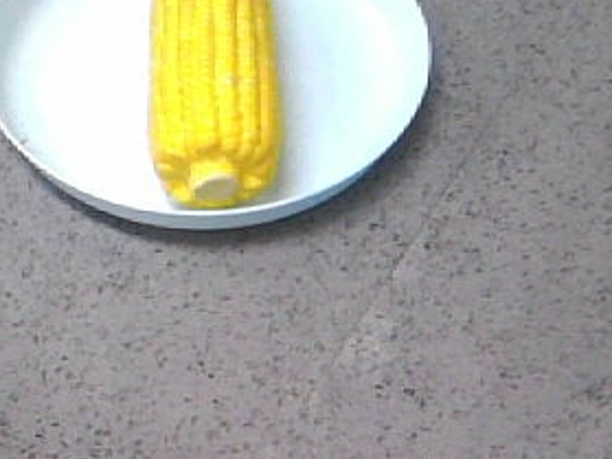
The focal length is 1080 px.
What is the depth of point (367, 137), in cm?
43.0
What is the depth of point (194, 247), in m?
0.412
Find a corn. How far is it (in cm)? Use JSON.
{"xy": [216, 102], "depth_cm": 38.5}
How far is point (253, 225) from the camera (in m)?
0.417
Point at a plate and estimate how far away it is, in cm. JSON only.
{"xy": [64, 31], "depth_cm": 47.0}
